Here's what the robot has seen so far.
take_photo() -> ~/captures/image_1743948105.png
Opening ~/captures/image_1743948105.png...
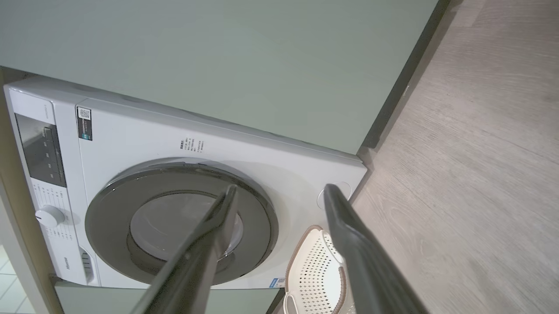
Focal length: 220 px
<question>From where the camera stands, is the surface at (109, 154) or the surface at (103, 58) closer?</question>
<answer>The surface at (103, 58) sits closer.</answer>
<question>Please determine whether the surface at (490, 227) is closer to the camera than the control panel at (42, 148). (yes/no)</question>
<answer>Yes</answer>
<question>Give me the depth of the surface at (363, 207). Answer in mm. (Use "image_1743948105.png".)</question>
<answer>I'd say 681mm.</answer>
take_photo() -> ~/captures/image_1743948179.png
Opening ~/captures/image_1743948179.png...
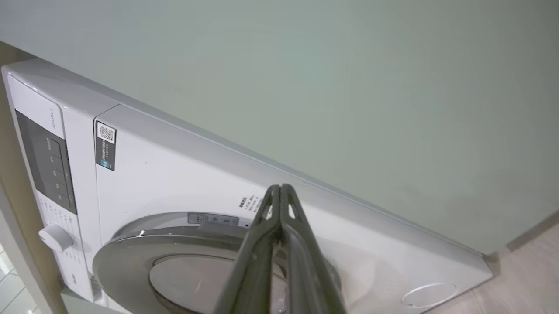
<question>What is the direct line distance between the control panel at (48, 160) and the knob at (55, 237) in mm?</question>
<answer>It comes to 182mm.</answer>
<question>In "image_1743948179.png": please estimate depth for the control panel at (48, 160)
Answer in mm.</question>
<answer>It's roughly 299mm from the lens.</answer>
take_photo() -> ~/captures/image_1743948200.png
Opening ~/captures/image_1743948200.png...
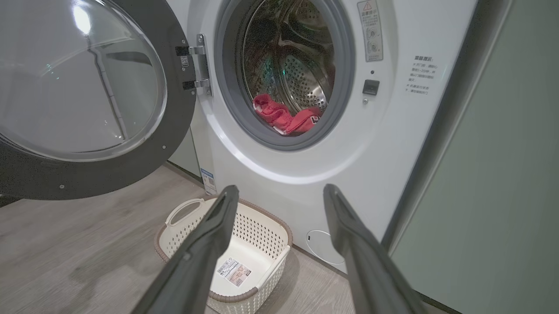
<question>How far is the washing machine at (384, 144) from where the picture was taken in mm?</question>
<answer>358mm.</answer>
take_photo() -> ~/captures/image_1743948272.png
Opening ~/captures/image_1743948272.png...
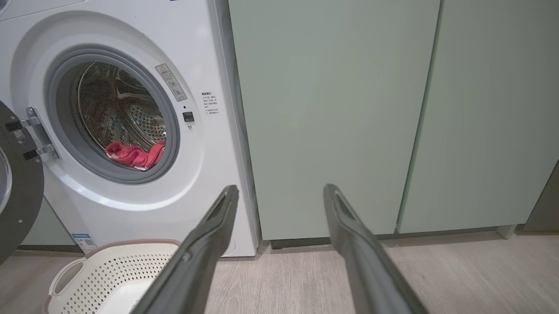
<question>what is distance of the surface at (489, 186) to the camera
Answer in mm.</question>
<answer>The camera is 593mm from the surface at (489, 186).</answer>
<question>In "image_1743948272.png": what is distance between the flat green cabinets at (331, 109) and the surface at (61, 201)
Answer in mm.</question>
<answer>Best guess: 834mm.</answer>
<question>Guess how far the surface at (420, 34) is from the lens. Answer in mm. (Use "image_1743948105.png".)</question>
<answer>It's about 479mm away.</answer>
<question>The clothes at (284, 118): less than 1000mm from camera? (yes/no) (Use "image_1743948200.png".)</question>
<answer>Yes</answer>
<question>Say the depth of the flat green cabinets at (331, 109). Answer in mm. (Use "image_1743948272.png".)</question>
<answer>It's 498mm away.</answer>
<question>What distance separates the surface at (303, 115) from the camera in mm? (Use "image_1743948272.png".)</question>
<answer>It's about 505mm away.</answer>
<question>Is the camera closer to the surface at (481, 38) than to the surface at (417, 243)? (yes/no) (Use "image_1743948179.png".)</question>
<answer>Yes</answer>
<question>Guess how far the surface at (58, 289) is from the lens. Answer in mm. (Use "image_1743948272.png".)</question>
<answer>Depth: 504mm.</answer>
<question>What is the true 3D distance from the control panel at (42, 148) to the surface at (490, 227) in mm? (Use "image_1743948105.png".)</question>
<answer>About 901mm, straight-line.</answer>
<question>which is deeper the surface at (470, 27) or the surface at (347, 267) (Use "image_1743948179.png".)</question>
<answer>The surface at (347, 267).</answer>
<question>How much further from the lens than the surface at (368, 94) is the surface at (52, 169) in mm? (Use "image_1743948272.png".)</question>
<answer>By about 94mm.</answer>
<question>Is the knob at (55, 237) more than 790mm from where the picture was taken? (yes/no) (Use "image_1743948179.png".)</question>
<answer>No</answer>
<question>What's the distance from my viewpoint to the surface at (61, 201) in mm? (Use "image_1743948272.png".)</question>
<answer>About 625mm from the camera.</answer>
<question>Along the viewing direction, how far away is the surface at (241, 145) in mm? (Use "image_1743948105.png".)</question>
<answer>That's 512mm.</answer>
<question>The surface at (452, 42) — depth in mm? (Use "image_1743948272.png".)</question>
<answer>About 431mm.</answer>
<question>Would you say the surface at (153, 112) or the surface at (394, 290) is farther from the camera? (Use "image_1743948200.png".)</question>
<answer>The surface at (153, 112) is the farther one.</answer>
